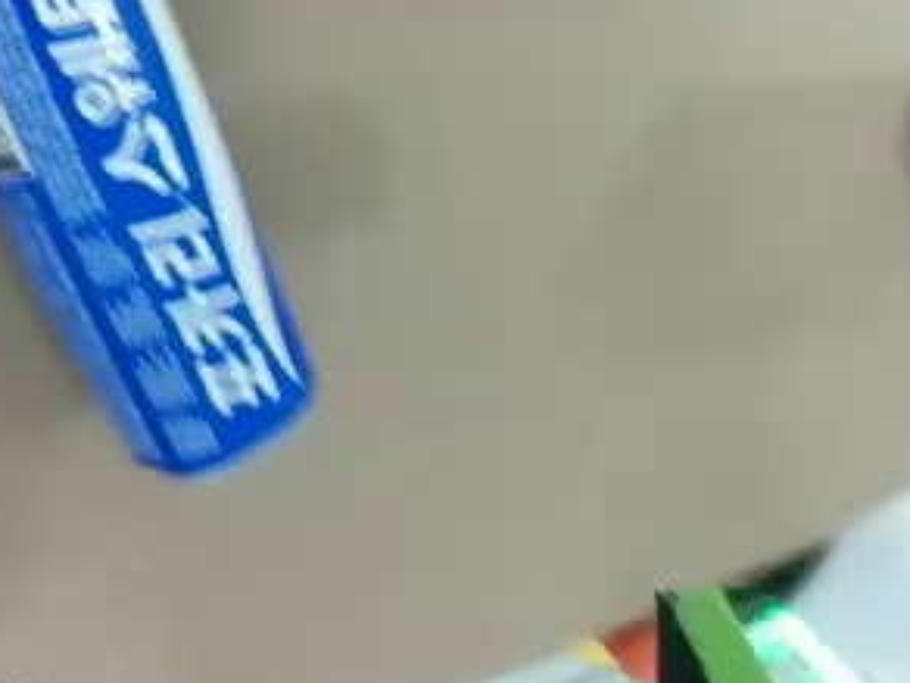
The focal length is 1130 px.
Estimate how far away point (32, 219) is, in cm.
23.9
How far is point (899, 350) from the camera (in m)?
0.458
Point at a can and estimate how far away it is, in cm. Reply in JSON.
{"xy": [32, 4], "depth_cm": 21.3}
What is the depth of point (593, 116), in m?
0.335
